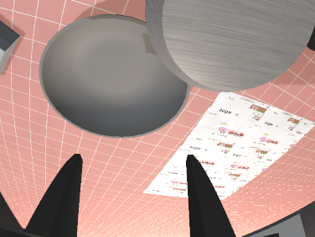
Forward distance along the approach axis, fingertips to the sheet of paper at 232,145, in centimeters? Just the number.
12.4
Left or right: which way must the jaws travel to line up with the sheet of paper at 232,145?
right
